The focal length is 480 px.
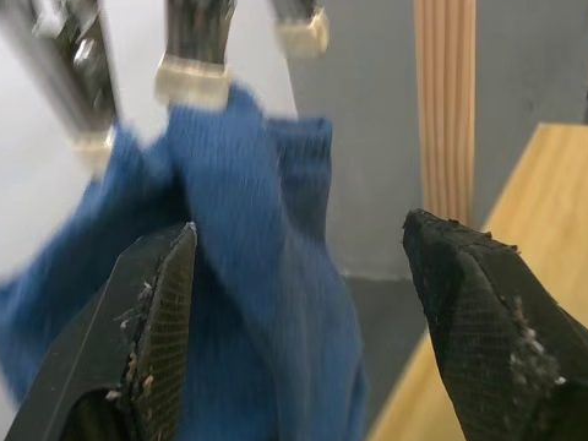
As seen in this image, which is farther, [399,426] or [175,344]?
[399,426]

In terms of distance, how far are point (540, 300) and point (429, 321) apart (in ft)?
0.086

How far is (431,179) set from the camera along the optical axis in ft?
1.512

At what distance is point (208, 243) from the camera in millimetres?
111

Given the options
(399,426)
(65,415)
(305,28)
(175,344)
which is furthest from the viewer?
(399,426)

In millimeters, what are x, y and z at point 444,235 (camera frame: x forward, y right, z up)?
(90, 27, -3)

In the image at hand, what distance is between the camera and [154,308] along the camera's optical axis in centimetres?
6.9

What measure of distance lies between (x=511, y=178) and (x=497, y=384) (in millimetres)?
379

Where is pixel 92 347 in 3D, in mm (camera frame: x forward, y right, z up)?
(64, -27, -17)

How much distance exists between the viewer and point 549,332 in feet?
0.214

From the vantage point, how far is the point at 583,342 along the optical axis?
0.065 meters

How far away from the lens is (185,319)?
3.55 inches

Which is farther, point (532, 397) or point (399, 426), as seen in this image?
point (399, 426)

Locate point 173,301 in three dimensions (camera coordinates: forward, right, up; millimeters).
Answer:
(79, -20, -13)

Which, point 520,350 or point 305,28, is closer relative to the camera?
point 520,350

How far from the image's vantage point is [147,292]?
7.0cm

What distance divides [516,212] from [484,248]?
321 mm

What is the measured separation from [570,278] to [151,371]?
1.005 feet

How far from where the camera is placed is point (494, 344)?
0.070 metres

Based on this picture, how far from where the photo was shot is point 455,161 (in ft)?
1.504

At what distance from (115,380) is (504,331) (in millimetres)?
52

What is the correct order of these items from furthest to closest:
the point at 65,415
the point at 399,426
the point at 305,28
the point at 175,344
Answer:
1. the point at 399,426
2. the point at 305,28
3. the point at 175,344
4. the point at 65,415
